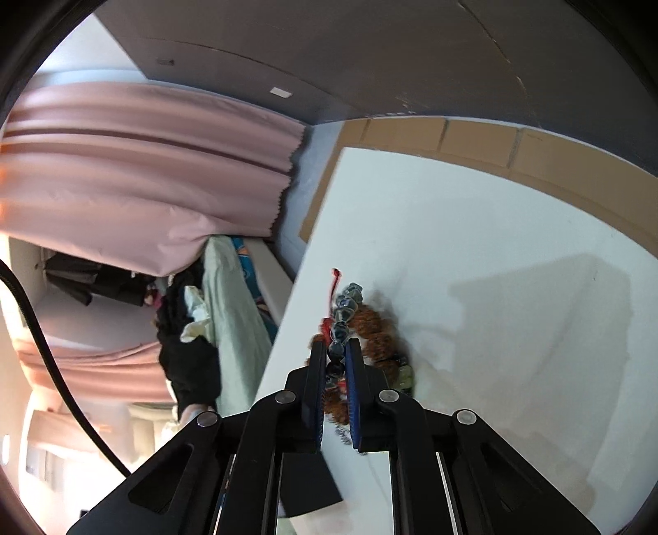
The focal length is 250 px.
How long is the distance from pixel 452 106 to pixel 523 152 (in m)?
0.245

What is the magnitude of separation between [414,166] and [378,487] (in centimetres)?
23.4

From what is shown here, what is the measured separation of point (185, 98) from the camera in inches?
36.85

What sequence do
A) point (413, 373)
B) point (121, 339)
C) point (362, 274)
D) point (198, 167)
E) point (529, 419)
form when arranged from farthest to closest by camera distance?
point (121, 339)
point (198, 167)
point (362, 274)
point (413, 373)
point (529, 419)

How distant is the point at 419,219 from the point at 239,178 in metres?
1.364

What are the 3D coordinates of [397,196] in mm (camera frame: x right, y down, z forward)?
(45, -61, 167)

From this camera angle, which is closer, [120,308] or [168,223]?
[168,223]

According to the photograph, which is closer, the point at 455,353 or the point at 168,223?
the point at 455,353

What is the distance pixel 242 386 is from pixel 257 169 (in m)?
1.213

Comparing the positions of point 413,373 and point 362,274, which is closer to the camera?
point 413,373

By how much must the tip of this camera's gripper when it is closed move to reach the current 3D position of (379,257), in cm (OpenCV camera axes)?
(3.2, -5.5, 4.9)

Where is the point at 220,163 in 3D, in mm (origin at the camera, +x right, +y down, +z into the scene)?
(-610, -650, 1166)

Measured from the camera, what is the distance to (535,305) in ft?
0.281

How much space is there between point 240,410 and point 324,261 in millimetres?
395

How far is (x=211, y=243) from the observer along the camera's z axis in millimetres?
1153

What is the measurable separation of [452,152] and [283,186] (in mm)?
1056

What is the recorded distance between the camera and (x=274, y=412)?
69mm

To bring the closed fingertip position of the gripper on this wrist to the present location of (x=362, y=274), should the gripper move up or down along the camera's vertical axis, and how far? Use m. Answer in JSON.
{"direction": "up", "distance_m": 0.043}

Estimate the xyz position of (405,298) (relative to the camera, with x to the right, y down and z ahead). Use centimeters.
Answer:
(4.6, 1.0, 15.5)

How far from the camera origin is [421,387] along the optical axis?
0.134m

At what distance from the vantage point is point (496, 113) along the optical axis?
0.427 meters

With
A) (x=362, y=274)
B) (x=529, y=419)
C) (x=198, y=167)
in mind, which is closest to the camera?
(x=529, y=419)

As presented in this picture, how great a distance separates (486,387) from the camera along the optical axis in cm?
10.1

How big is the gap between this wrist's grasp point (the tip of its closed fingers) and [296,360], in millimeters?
149

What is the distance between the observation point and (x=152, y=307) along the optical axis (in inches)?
83.10

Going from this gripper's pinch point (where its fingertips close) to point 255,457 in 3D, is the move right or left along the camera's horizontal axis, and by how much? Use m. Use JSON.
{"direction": "left", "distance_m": 0.021}

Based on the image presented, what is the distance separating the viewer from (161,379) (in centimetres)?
165.9
